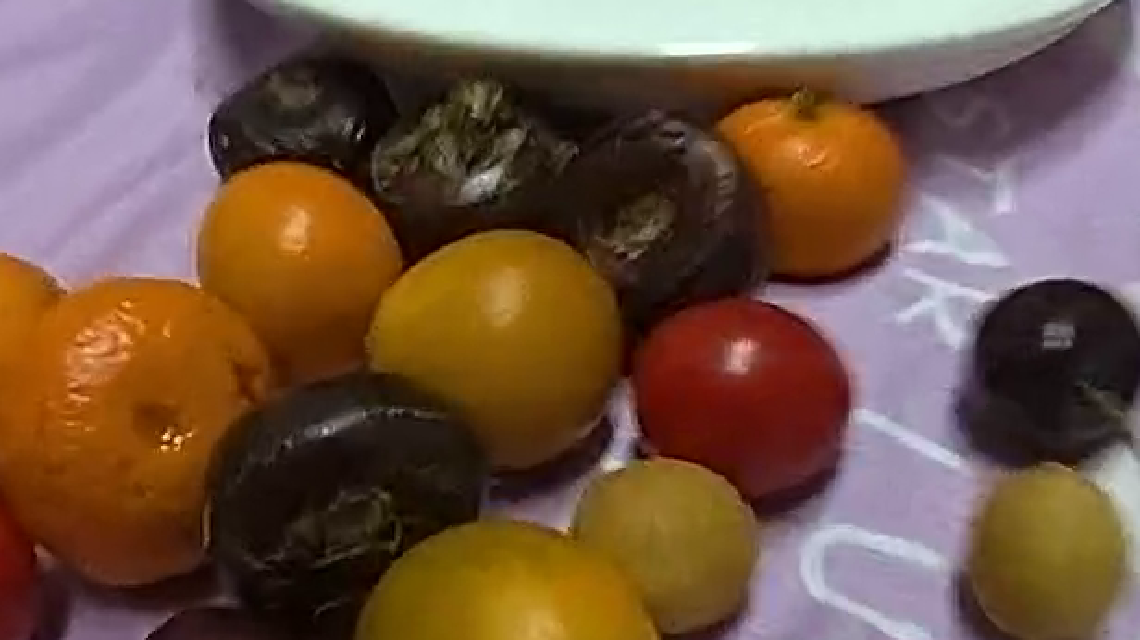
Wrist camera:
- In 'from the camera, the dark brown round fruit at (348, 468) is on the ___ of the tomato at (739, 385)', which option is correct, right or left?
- left
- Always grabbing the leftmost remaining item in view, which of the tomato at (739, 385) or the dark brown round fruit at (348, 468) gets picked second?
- the tomato
